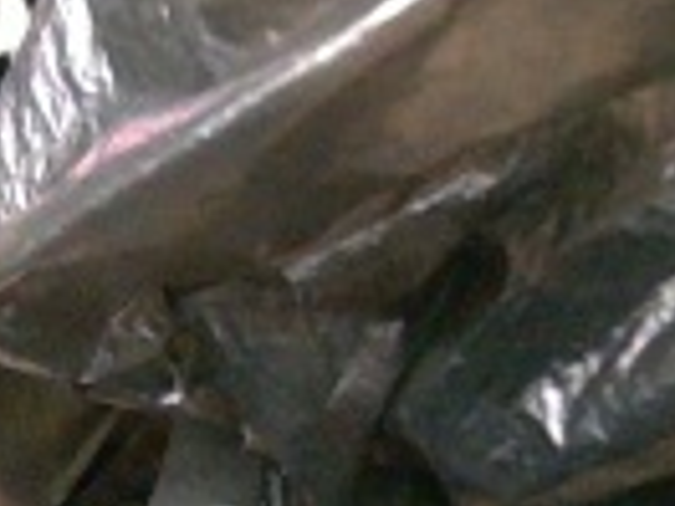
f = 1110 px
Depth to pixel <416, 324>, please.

It's roughly 7.9 centimetres from the lens.

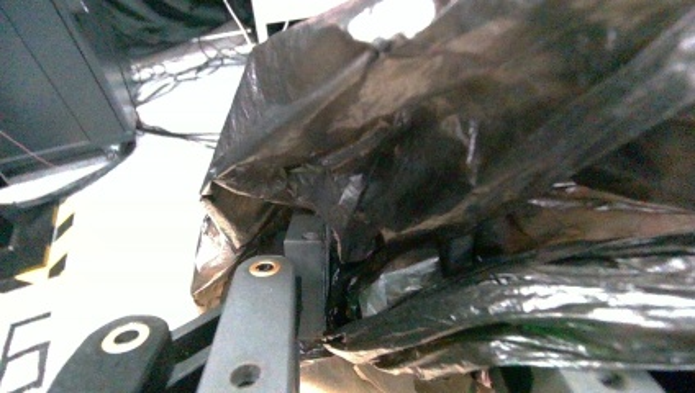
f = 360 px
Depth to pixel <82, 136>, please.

It's roughly 126.9 centimetres from the lens.

